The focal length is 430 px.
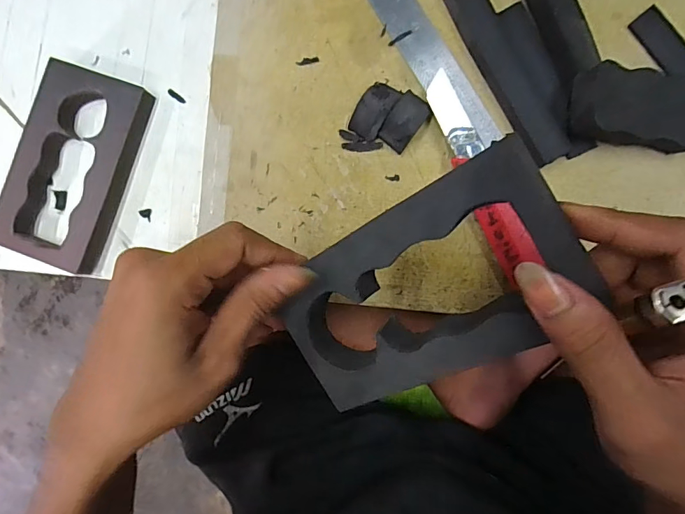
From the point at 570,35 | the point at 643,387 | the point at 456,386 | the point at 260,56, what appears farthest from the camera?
the point at 456,386

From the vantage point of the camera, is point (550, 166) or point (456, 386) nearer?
point (550, 166)

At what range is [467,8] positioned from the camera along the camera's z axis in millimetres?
300

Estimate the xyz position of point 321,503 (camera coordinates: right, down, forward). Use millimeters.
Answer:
(-18, 211, 369)

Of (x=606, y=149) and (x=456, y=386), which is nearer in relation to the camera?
(x=606, y=149)

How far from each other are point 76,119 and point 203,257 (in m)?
0.23

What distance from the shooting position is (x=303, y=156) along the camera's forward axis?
31.6cm

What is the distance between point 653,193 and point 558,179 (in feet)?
0.21

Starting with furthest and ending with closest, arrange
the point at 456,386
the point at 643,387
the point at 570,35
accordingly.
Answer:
1. the point at 456,386
2. the point at 570,35
3. the point at 643,387

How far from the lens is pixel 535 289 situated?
0.520 ft

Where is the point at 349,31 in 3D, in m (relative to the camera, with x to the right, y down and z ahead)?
(0.005, -0.165, 0.315)

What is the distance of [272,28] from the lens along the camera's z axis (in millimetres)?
320

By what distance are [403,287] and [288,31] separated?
0.21 m

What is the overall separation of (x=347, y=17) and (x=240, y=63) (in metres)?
0.09

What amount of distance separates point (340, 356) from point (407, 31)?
9.27 inches

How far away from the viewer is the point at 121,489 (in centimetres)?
24.6

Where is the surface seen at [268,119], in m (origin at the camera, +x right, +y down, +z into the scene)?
(-0.054, -0.101, 0.318)

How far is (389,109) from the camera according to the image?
0.966 feet

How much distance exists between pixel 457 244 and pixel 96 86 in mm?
284

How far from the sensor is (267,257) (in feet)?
0.70

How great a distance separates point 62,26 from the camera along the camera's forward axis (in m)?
0.34

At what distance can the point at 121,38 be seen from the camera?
333mm

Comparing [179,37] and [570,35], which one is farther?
[179,37]
